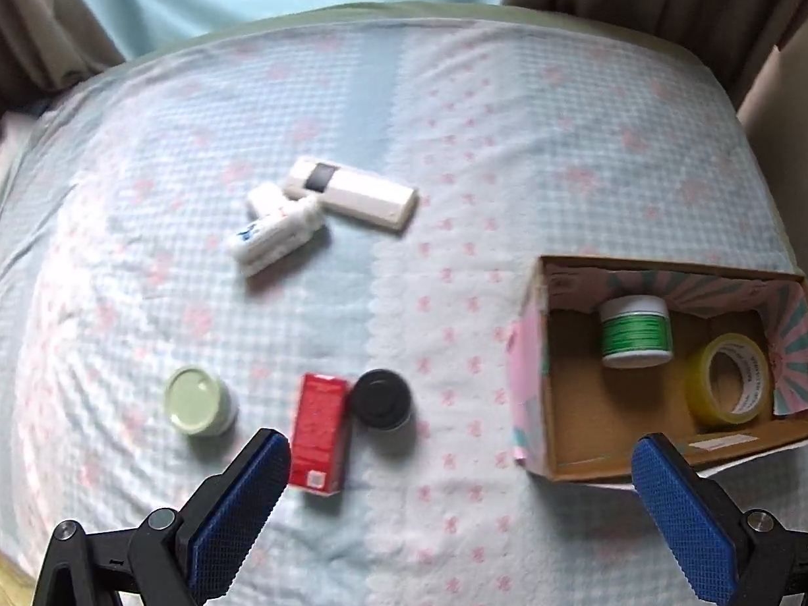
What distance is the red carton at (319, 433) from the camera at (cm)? About 33.4 cm
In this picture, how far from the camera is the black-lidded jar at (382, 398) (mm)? About 344 mm
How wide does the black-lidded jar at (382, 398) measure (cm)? About 5.6 cm
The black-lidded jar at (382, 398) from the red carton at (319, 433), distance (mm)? About 66 mm
